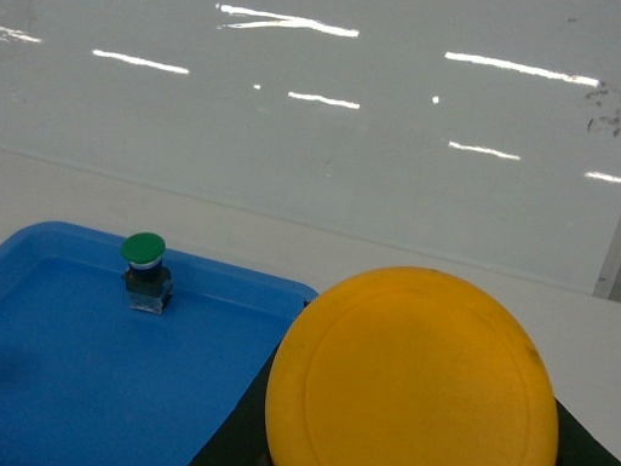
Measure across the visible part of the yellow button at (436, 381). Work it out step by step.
Physical size ≈ 4.0 cm
Endpoints: (269, 381), (550, 381)
Size in pixels = 550 - 269 = 281 px
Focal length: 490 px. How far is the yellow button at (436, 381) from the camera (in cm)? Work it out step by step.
Distance = focal length * physical size / size in pixels = 490 * 4.0 / 281 = 7.0 cm
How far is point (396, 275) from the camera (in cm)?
7.6
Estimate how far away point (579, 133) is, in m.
0.562
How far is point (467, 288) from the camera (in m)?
0.075
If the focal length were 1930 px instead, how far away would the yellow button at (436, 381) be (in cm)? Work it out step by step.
Distance = focal length * physical size / size in pixels = 1930 * 4.0 / 281 = 27.5 cm
